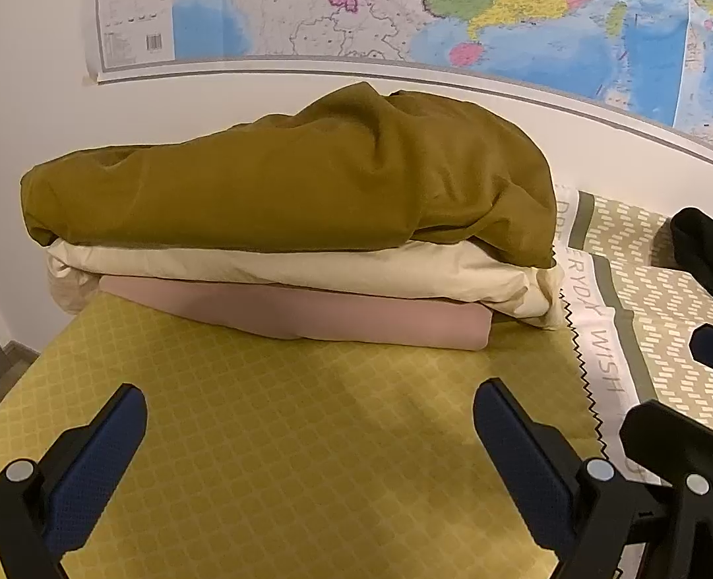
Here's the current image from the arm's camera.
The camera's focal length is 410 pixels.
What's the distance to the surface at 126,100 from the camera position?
0.463 m
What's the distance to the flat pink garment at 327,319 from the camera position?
0.264 m
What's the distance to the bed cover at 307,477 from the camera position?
0.197 m
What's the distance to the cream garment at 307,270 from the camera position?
0.248 m
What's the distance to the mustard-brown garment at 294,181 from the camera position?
0.234 m
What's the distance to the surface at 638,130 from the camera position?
0.370 m
